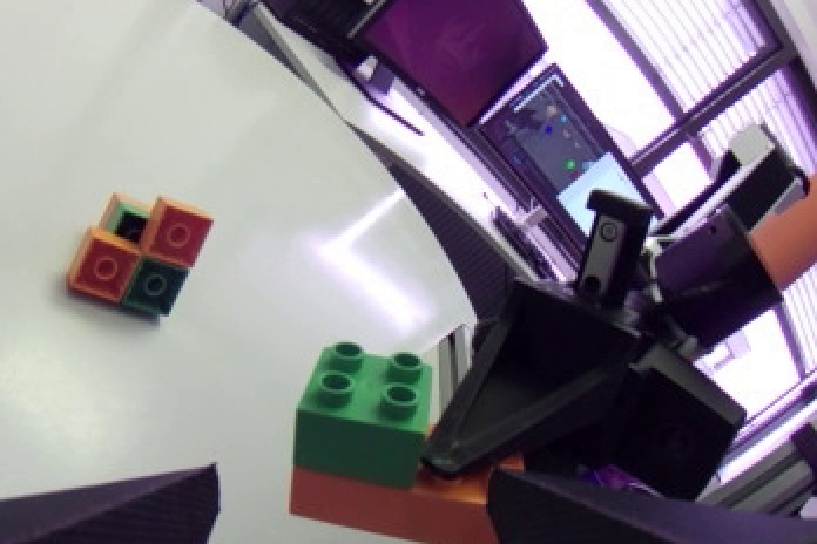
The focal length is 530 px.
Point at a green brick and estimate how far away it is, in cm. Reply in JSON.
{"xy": [365, 409], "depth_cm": 12.7}
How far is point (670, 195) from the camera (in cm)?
233.3
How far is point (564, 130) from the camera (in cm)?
167.5
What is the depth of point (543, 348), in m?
0.18
